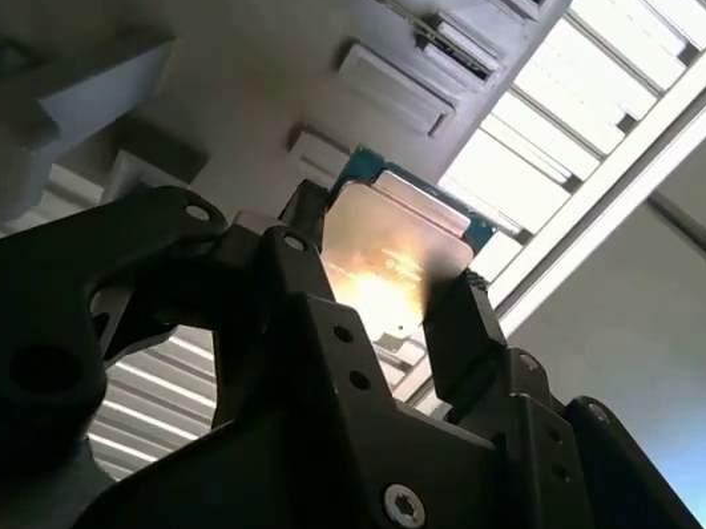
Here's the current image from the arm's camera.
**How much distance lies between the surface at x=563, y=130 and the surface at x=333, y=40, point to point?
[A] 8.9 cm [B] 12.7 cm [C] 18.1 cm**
[B]

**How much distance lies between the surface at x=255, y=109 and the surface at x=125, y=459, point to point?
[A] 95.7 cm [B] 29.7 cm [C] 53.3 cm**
[B]

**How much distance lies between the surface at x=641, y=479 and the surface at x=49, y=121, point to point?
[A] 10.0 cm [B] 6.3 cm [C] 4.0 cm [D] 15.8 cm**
[D]

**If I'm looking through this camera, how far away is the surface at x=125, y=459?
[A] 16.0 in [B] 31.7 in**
[A]

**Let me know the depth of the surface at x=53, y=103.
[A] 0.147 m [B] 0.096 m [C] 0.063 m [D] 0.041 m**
[A]

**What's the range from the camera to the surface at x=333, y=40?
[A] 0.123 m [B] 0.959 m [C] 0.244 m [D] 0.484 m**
[C]

